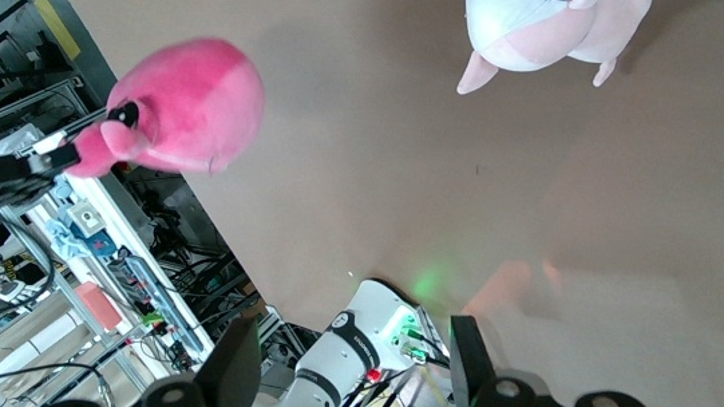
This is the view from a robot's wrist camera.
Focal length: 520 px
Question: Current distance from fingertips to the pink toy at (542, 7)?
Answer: 30.9 cm.

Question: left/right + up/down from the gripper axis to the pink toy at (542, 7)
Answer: Right: 13.0 cm; up: 14.0 cm.

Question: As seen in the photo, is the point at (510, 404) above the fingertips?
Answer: No.

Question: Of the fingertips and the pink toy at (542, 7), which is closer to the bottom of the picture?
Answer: The fingertips.

